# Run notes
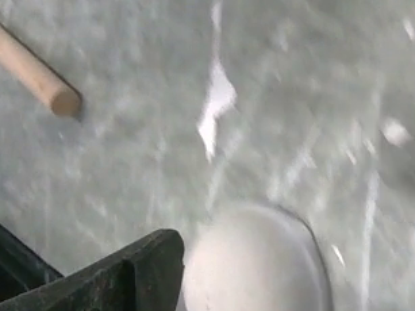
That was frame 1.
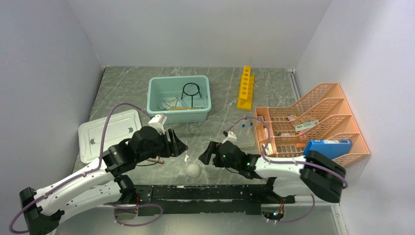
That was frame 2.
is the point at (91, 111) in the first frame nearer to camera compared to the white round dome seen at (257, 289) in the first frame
No.
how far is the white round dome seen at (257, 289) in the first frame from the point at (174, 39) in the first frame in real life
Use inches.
4.1 in.
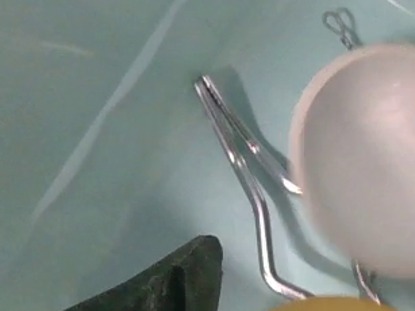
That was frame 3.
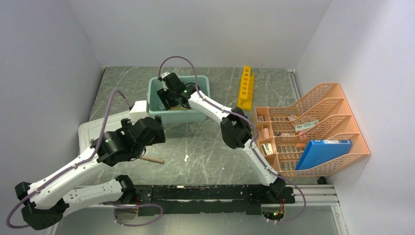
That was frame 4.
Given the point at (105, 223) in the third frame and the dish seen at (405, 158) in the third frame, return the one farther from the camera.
The point at (105, 223) in the third frame.
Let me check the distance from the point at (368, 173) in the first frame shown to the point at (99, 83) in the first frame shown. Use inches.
6.3 in.
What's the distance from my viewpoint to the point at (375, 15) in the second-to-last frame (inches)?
7.1 in.
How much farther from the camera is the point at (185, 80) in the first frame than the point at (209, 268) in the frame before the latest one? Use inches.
4.1 in.
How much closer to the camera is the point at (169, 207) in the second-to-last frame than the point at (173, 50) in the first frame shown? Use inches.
1.5 in.
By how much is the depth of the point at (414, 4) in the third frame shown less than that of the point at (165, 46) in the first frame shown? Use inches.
2.9 in.
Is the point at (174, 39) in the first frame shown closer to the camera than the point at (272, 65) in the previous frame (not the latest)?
No.
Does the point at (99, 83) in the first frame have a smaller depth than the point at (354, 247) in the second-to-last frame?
No.
